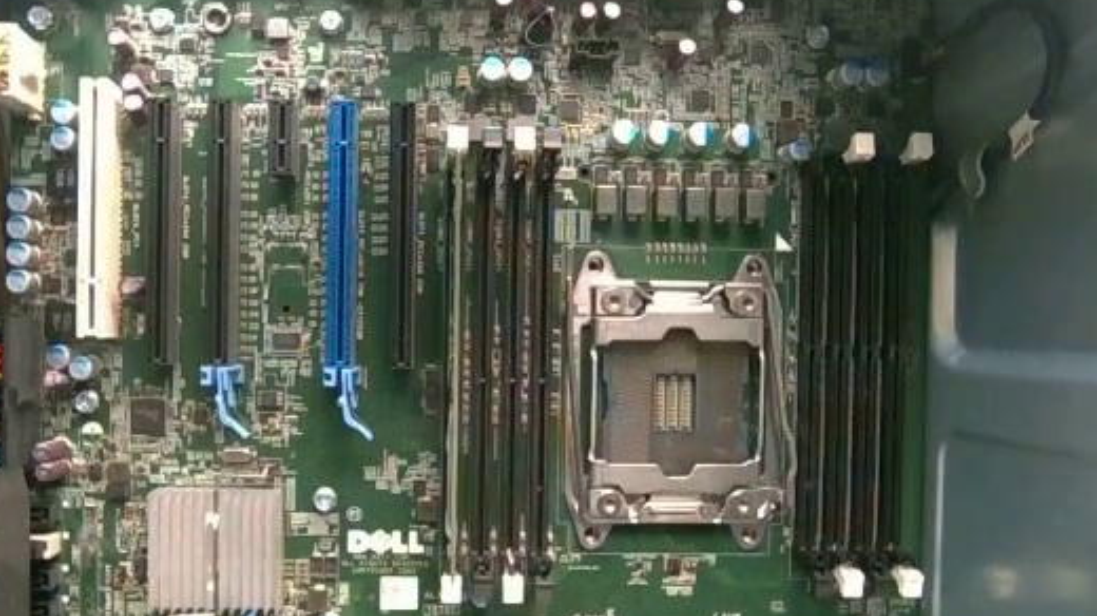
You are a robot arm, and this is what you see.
### how wide the heatsink is (centimeters)?
4.5 centimeters.

### Depth of the silver CPU socket from the viewer (centimeters)?
29.0 centimeters.

### Checking: how far is the silver CPU socket near (676,393) from the heatsink near (216,551) (centimeters)?
16.7 centimeters.

